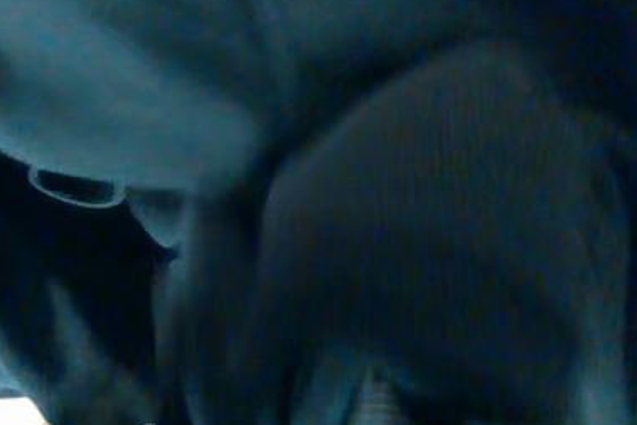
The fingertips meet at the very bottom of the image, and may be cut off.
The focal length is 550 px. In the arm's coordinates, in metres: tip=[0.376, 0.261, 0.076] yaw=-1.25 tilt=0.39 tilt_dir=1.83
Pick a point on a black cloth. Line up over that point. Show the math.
Black cloth: at (423, 292)
Where the gripper would land: (281, 349)
Offset right in the image ≈ 0.025 m
Offset up in the image ≈ 0.012 m
Image right, in the arm's axes = (cos(yaw), sin(yaw)) = (cos(-1.25), sin(-1.25)) = (0.315, -0.949)
Image up, in the arm's axes = (-sin(yaw), cos(yaw)) = (0.949, 0.315)
Move = offset right × image right + offset up × image up = 0.025 × (0.315, -0.949) + 0.012 × (0.949, 0.315) = (0.019, -0.020) m
New position = tip + move = (0.376, 0.261) + (0.019, -0.020) = (0.395, 0.241) m
Distance to move = √(0.019² + (-0.020)²) = 0.028 m
Lined up already (within 0.02 m)? 0.028 ≥ 0.02, so no
